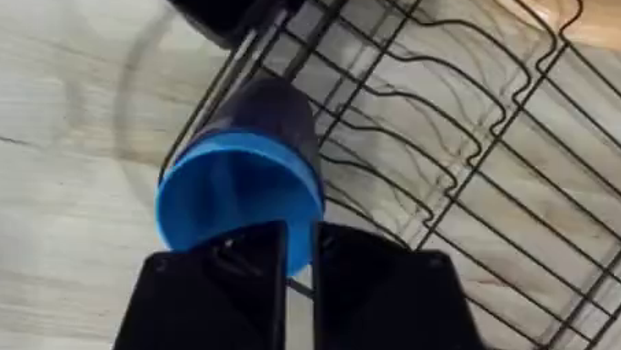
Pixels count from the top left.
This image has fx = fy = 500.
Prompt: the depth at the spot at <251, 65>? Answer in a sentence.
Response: Seen from the camera, the spot at <251, 65> lies at a depth of 34.1cm.

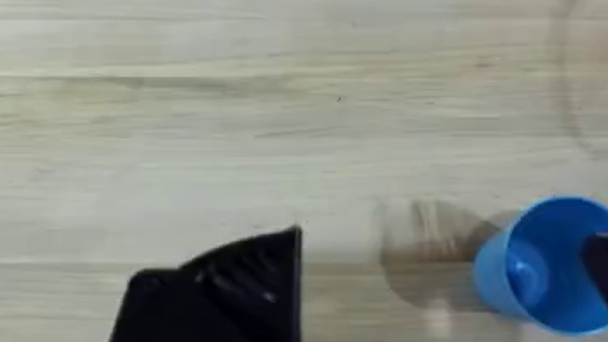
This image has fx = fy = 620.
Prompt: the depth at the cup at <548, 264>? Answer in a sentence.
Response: Seen from the camera, the cup at <548, 264> lies at a depth of 43.1cm.

